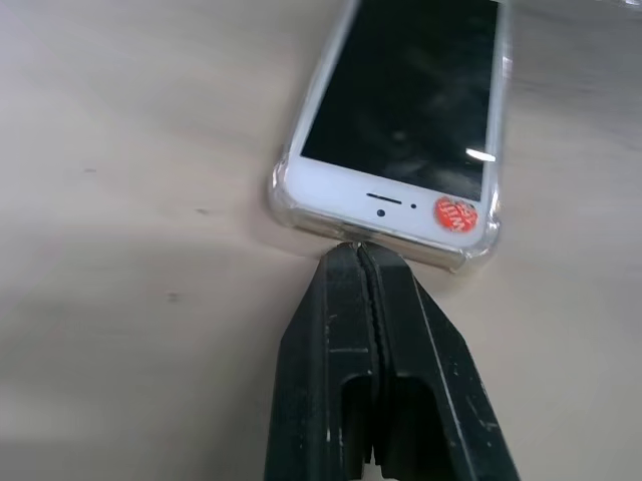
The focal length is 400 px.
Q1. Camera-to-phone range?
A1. The depth is 107 millimetres.

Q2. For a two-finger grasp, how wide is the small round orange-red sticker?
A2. About 11 millimetres.

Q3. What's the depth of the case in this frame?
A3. Somewhere near 98 millimetres.

